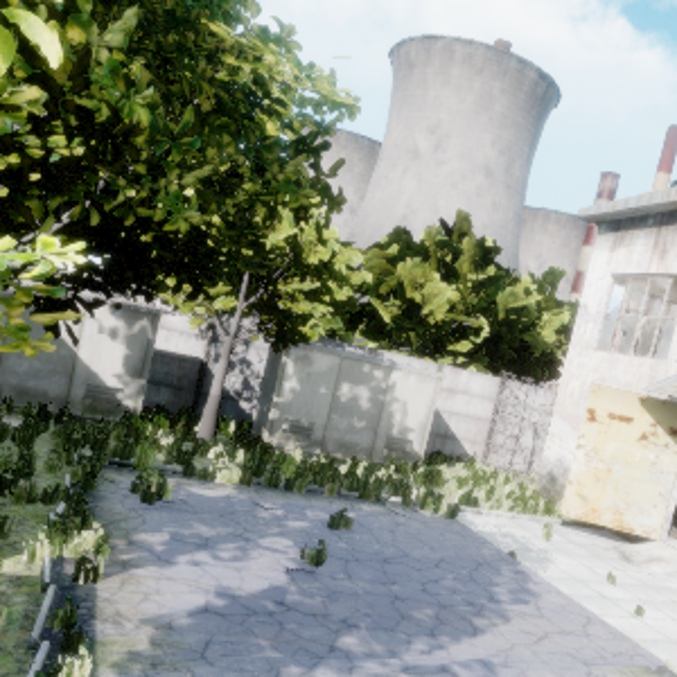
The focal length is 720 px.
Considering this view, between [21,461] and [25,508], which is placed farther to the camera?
[21,461]

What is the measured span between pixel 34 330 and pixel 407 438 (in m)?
11.3

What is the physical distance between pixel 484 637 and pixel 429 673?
6.08 feet

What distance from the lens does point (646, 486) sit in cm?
1863

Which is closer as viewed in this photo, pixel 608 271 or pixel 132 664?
pixel 132 664

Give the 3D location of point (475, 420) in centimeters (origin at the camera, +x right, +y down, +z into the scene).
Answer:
(569, 344, 2884)

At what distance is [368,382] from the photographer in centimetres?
2348

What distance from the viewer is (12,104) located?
13.1 feet

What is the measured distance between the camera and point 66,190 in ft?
13.2

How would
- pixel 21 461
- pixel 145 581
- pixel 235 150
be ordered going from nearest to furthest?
pixel 235 150 < pixel 145 581 < pixel 21 461

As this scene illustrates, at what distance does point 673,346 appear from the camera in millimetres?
19752

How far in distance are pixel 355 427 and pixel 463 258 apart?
7.96 meters

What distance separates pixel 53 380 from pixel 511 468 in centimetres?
1764

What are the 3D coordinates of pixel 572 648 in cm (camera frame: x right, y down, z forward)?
(366, 487, 1043)

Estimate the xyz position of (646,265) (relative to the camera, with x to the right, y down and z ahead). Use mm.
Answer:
(9716, -2271, 21756)

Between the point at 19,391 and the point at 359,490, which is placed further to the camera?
the point at 19,391

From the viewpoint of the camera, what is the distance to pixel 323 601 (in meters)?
10.7

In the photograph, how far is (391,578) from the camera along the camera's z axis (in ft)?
40.4

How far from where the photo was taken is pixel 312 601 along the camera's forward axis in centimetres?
1059

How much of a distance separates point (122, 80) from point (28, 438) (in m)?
13.9

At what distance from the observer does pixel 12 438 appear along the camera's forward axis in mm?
16865

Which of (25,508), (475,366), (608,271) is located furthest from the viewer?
(475,366)

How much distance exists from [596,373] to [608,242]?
460cm
